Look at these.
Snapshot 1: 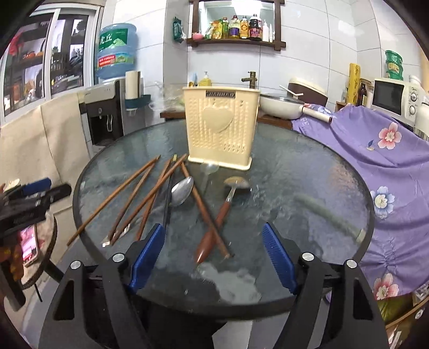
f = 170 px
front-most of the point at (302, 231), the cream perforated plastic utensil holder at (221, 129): point at (302, 231)
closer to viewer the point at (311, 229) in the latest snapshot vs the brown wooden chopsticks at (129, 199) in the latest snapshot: point at (311, 229) in the latest snapshot
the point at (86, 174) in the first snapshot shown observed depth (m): 0.301
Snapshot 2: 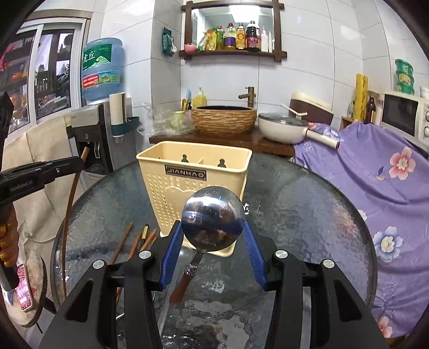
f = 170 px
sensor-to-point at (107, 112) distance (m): 0.672
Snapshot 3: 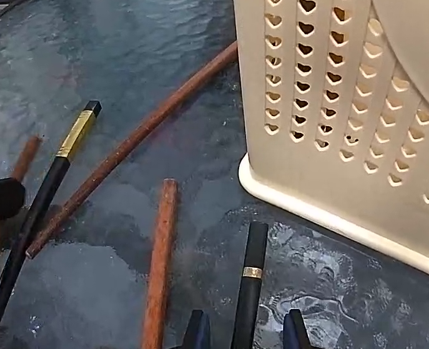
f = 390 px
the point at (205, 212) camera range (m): 0.158
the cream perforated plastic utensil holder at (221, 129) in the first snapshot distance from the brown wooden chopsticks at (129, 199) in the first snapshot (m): 0.198
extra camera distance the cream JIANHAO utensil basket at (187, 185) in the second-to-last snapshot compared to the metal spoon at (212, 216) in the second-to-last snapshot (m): 0.082
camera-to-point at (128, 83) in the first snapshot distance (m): 0.702
